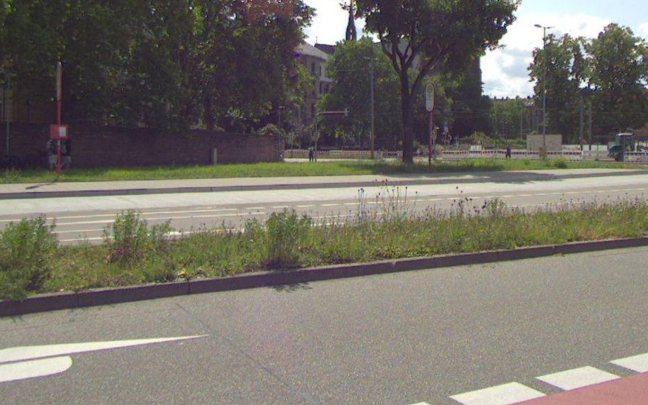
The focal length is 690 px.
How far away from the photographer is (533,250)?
28.7ft

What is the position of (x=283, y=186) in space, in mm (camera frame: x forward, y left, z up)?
(21086, 1267, 486)

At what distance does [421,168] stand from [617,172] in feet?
26.1

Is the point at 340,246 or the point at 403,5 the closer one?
the point at 340,246

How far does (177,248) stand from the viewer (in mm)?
7651

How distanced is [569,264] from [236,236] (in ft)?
12.5

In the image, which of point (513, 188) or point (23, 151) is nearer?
point (513, 188)

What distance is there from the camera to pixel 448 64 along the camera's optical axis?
3479 centimetres

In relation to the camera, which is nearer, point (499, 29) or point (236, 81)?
point (499, 29)

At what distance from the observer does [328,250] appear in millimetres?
7691

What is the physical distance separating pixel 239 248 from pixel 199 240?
0.53m

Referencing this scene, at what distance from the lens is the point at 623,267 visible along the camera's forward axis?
26.3ft

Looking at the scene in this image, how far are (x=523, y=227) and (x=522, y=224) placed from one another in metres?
0.16

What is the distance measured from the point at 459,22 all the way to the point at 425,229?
25392mm

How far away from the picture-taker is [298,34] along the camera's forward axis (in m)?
45.5

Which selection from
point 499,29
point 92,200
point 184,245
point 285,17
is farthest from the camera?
point 285,17

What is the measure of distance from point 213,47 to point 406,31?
40.8 ft

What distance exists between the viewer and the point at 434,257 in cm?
802

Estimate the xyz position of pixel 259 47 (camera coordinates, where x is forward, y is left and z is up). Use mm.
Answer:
(45096, 4348, 9892)

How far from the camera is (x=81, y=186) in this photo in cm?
1878

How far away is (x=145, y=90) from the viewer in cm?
3875

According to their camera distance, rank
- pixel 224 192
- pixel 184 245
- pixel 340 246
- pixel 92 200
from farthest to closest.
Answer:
pixel 224 192, pixel 92 200, pixel 340 246, pixel 184 245

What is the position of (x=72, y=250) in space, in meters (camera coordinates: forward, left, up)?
(7.47, 2.73, -0.50)
